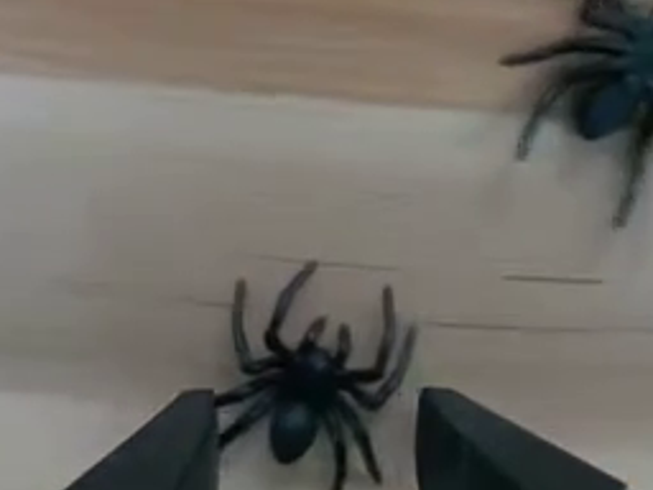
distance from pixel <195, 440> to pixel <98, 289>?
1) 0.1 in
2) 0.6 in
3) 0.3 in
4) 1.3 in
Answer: 4)
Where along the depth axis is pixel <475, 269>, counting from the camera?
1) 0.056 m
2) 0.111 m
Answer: 2)
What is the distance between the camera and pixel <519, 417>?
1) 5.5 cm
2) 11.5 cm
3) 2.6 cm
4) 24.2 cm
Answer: 2)
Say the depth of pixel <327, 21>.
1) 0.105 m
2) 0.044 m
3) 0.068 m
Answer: 1)
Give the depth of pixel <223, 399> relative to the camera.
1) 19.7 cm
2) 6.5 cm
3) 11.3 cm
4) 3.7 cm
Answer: 3)
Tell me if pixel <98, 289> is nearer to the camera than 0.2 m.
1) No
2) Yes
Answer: 2)
